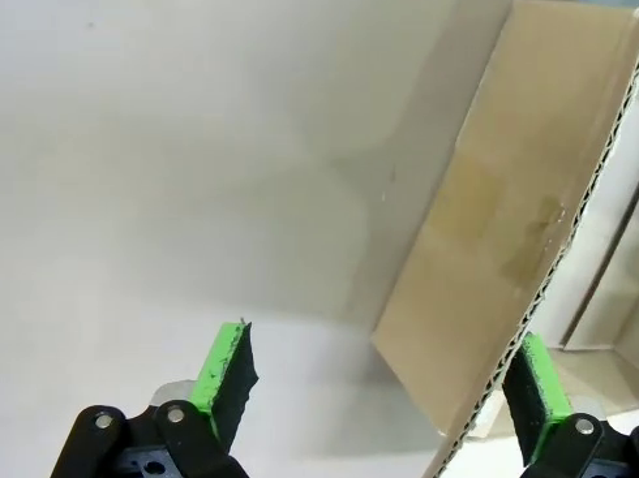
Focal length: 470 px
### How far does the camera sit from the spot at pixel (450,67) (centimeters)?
27.0 centimeters

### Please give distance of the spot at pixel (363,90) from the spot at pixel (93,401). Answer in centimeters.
26.2 centimeters

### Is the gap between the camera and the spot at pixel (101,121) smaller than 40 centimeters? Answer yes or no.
yes

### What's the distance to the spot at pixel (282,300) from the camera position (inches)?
11.7 inches

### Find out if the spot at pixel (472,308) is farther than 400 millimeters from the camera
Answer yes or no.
no

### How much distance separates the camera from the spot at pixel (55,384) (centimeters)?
26.5 centimeters

